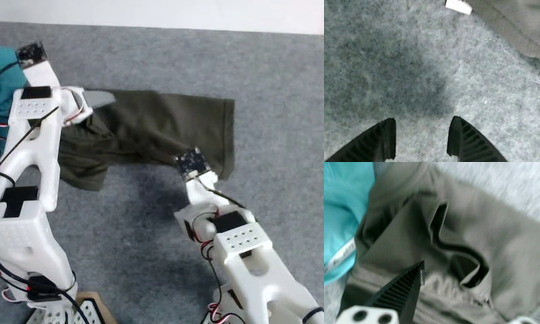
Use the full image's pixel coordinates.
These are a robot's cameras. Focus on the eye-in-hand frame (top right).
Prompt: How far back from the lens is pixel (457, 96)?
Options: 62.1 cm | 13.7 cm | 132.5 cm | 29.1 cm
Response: 13.7 cm

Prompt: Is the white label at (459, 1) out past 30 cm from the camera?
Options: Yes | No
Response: No

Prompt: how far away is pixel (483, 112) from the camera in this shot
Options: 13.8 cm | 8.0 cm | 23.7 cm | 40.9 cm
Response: 13.8 cm

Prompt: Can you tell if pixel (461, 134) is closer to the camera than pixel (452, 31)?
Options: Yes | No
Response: Yes

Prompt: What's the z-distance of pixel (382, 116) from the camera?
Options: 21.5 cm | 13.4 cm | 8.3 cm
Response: 13.4 cm

